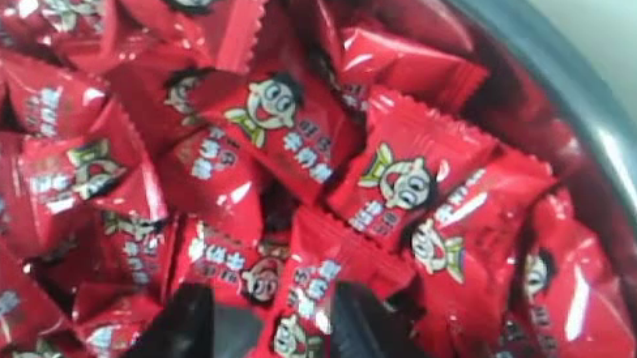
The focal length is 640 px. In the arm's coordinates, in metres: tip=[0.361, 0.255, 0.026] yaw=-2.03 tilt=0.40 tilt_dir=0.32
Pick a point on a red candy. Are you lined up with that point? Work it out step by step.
Red candy: pixel (422, 152)
Going straight down, the gripper lands at: (301, 293)
Error right in the picture: about 0.024 m
Error up in the picture: about 0.032 m
Picture right, in the arm's axes = (cos(yaw), sin(yaw)) = (cos(-2.03), sin(-2.03)) = (-0.443, -0.896)
Picture up, in the arm's axes = (-sin(yaw), cos(yaw)) = (0.896, -0.443)
Move = error right * picture right + error up * picture up = 0.024 * (-0.443, -0.896) + 0.032 * (0.896, -0.443) = (0.018, -0.036) m
Target = tip + move = (0.361, 0.255) + (0.018, -0.036) = (0.379, 0.219) m
Length of the move = sqrt(0.018^2 + (-0.036)^2) = 0.040 m
Lined up (within 0.02 m)? 0.040 >= 0.02, so no
